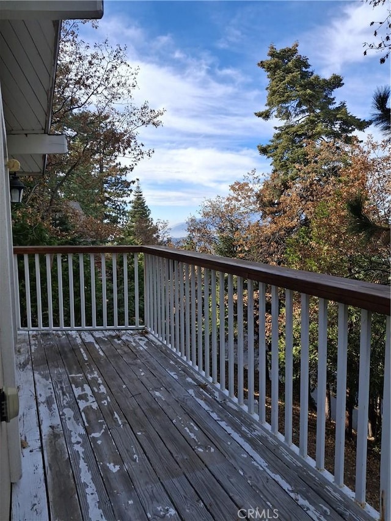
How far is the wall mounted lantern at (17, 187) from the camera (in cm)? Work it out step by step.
Endpoints: (15, 173), (15, 204)
Real size ≈ 32.6 cm
Size in the image = 204 − 173 = 31 px
Focal length ≈ 360 px
Distance from the camera = focal length × real size / size in the image = 360 × 32.6 / 31 = 378.6 cm
